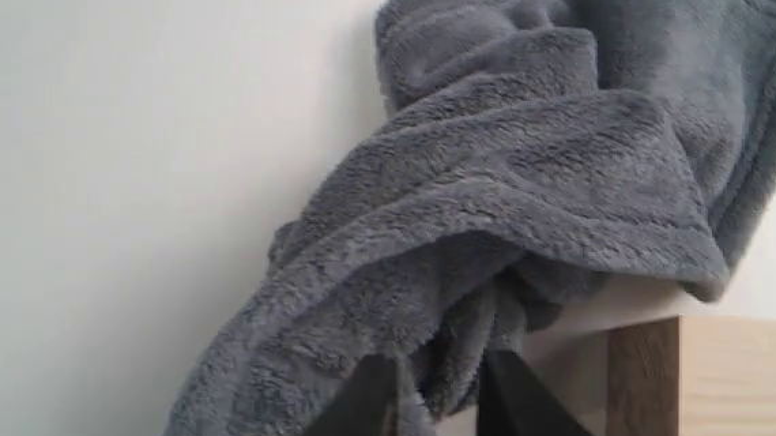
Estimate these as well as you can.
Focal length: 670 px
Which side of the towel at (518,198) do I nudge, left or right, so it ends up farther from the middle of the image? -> left
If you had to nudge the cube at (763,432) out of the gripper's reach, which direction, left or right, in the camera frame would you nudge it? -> right
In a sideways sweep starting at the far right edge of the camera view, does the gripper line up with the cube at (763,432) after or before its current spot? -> before
